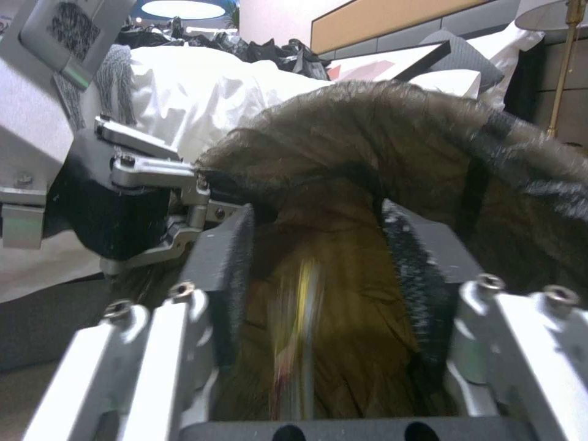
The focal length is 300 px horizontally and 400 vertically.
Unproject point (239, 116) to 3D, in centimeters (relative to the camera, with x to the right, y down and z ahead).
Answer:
(-10.1, -14.7, 54.9)

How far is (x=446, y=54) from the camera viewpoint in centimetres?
94.7

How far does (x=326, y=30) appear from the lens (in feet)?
7.570

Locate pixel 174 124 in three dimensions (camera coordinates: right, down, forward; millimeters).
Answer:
(-203, -125, 501)

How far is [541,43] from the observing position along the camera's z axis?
3.419ft

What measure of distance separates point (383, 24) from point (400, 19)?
134 millimetres

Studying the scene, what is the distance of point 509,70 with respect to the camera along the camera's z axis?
105.2 cm

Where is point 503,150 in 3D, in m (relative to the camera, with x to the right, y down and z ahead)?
(0.079, -0.020, 0.111)

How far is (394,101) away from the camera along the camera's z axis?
133mm

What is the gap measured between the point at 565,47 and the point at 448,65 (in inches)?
14.24

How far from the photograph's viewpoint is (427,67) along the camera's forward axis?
936 millimetres

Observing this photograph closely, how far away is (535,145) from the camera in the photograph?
0.348ft

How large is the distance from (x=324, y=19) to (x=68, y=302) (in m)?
2.321

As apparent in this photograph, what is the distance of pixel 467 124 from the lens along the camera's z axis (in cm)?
11.7

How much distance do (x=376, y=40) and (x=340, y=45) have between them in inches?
14.42

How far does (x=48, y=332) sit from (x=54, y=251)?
0.166 m

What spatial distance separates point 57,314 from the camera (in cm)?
59.5

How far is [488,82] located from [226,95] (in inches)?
35.17
